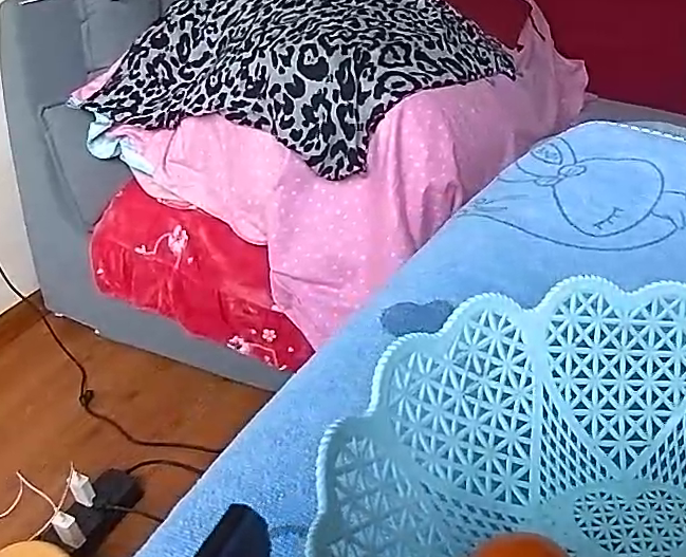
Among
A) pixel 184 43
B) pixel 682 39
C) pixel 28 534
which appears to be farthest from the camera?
pixel 682 39

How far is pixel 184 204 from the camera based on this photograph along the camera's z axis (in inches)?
54.28

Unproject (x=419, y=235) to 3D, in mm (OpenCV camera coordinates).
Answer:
(128, -74, 1101)

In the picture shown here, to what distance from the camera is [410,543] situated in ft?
0.590

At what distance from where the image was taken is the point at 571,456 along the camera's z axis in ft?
0.740

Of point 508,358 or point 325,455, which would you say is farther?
point 508,358

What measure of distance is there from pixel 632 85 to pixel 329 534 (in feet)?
11.298

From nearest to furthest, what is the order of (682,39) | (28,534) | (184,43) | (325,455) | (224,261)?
1. (325,455)
2. (28,534)
3. (224,261)
4. (184,43)
5. (682,39)

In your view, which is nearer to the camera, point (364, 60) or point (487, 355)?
point (487, 355)

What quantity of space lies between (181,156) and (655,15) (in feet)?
8.854

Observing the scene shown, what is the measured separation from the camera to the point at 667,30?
2.881 m

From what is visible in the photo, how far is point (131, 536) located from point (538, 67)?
1.631 meters

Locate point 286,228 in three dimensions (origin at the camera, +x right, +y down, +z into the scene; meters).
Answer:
(-0.103, -0.090, 1.182)

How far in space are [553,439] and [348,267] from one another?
0.923 m

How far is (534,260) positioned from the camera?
0.356 meters

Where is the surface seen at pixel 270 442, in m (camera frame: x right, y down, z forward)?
(-0.030, 0.063, 0.248)

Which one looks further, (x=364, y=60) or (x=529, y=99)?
(x=529, y=99)

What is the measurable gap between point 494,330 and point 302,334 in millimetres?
1059

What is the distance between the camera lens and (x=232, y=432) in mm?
1318

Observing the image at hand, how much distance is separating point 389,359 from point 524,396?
6.2cm

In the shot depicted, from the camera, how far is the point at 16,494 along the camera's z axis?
1.167 meters

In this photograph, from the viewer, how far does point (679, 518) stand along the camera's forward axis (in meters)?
0.200

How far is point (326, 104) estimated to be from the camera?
1.109 m
